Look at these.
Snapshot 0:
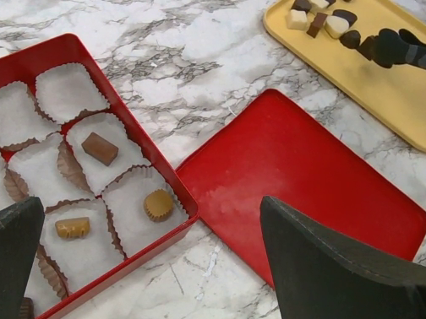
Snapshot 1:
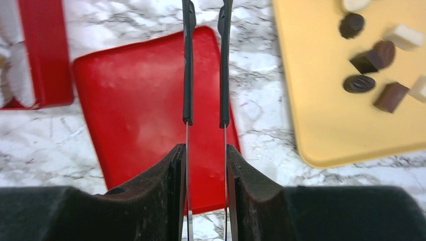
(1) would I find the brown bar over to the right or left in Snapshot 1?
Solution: right
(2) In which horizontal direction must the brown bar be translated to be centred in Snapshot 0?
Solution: right
